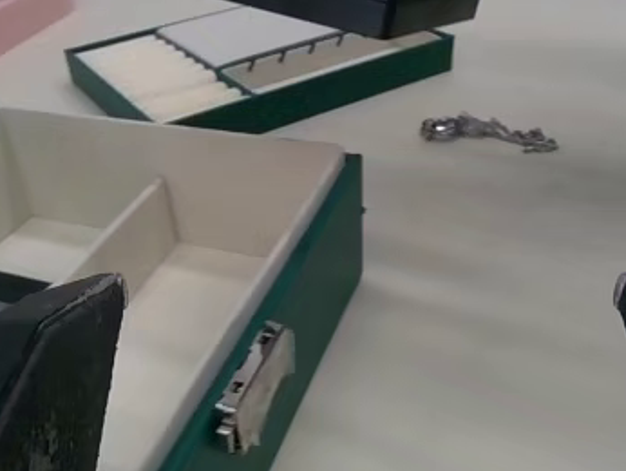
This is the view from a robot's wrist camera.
How much distance separates the camera from pixel 161,326? [mm] A rough figure will do.
Pixel 161,326 lies at roughly 269 mm from the camera.

What depth does the camera see pixel 605,163 at? [mm] A rough figure will do.
Pixel 605,163 has a depth from the camera of 357 mm.

Give me the range from the camera to pixel 218,461. [mm] A rough figure will do.
The distance from the camera to pixel 218,461 comes out to 173 mm.

what is distance of pixel 493,201 to the camera
[mm] A rough figure will do.
The camera is separated from pixel 493,201 by 335 mm.

